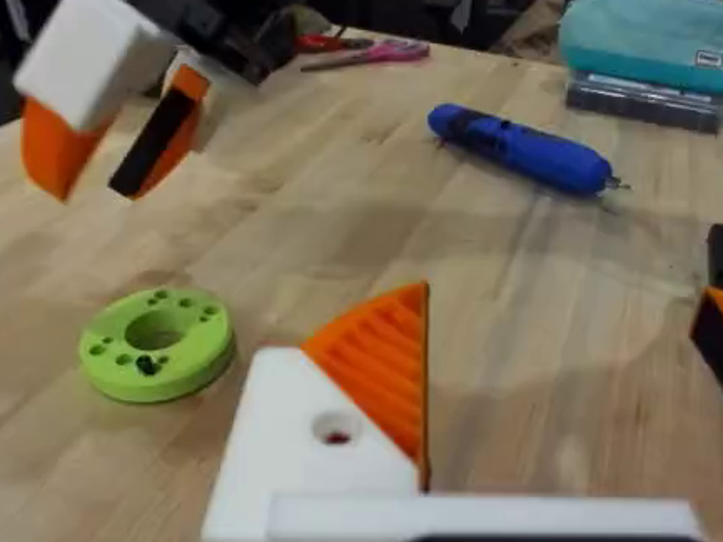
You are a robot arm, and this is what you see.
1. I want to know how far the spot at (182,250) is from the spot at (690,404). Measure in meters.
Roughly 0.383 meters.
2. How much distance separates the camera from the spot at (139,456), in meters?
It's 0.338 meters away.
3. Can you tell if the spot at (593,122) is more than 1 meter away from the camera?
no
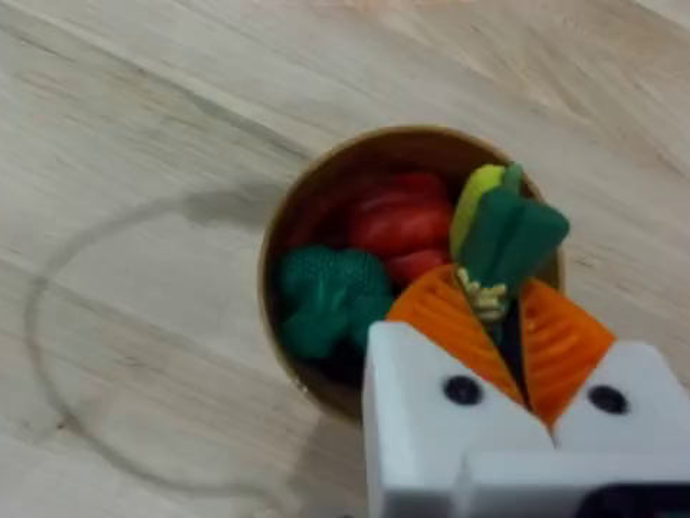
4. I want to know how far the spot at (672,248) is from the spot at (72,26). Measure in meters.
Roughly 0.406 meters.
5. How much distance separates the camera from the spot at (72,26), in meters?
It's 0.319 meters away.
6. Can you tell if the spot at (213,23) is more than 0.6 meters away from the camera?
no
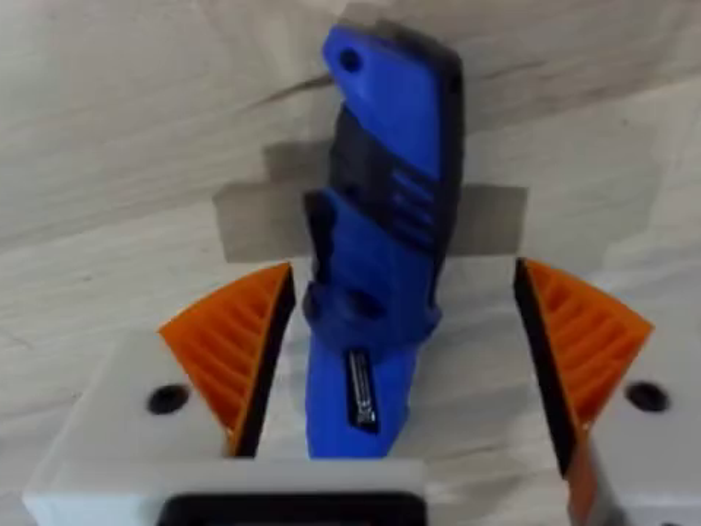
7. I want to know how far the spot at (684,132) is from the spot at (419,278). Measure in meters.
Roughly 0.120 meters.
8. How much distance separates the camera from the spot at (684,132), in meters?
It's 0.199 meters away.
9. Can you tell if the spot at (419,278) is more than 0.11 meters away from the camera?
yes
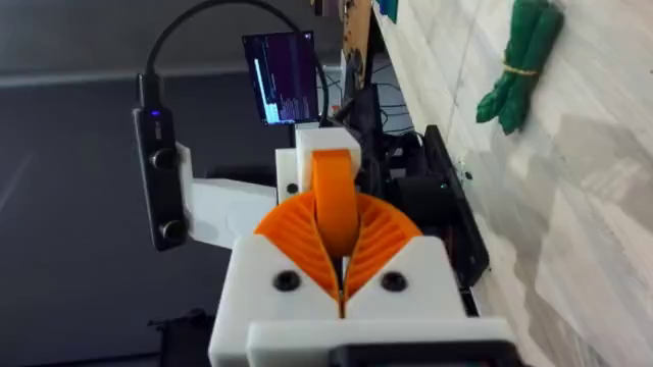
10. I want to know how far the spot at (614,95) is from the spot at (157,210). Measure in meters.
Roughly 0.333 meters.
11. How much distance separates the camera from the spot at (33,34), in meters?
It's 1.945 meters away.
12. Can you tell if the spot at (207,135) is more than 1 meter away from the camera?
yes
